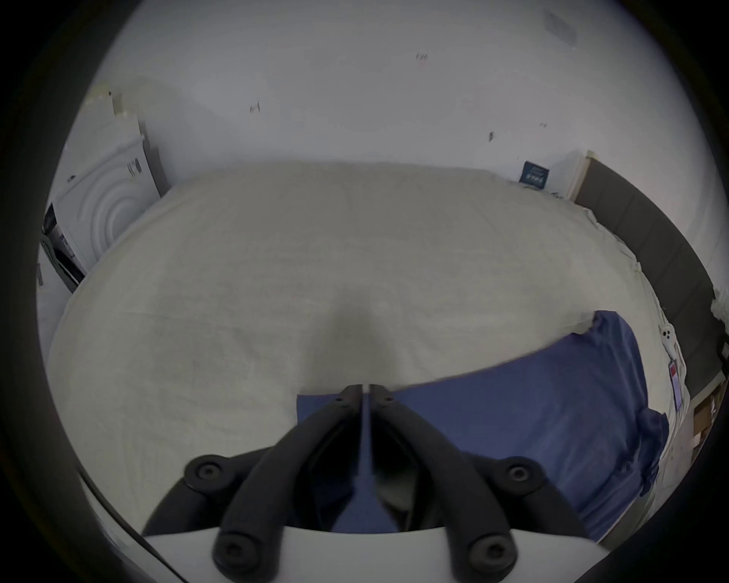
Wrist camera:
Along the camera's viewing axis, point <402, 395> is 20 centimetres out.
Between point <296, 284> and point <289, 242>, the greater distance from the camera belongs to point <289, 242>.
In terms of distance to the camera, between point <461, 326> and point <368, 156> the larger belongs to point <368, 156>.
Measured from the camera, the farther of point <452, 422> and point <239, 236> is point <239, 236>.
